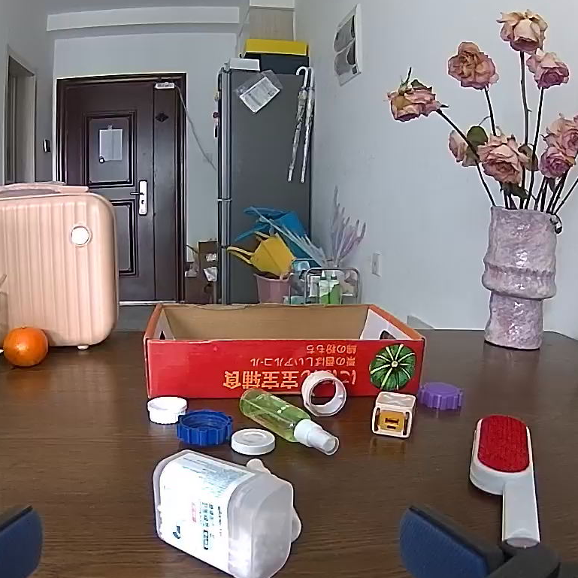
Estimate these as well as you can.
Operator: I want to know how far the pink case is from the camera.
Robot: 77.9 centimetres.
Operator: What's your best estimate of how long the translucent white bottle at (227, 513) is?
Robot: 9.3 centimetres.
Operator: What's the distance from my viewpoint to the red cardboard box?
Robot: 62.6 centimetres.
Operator: From this vantage point, how far off is the translucent white bottle at (227, 513)?
Robot: 32.0 centimetres.
